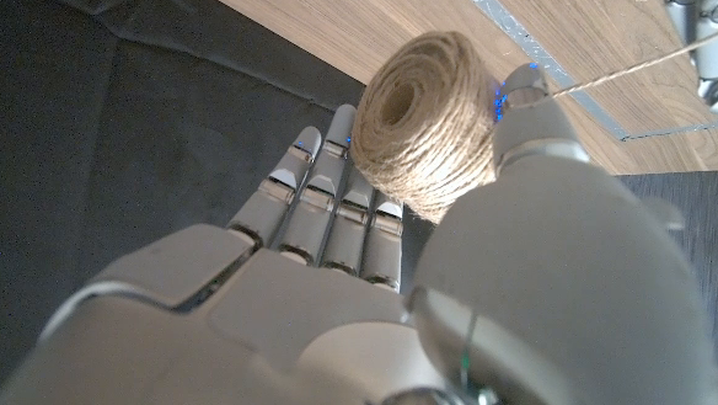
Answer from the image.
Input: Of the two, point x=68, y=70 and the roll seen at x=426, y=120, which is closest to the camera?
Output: The roll seen at x=426, y=120
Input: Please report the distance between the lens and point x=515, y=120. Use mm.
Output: 85 millimetres
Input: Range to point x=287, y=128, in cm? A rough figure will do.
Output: 47 centimetres
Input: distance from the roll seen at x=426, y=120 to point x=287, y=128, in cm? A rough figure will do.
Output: 41 centimetres
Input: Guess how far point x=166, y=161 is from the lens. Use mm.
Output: 392 millimetres
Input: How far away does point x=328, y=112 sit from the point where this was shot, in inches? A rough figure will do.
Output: 20 inches
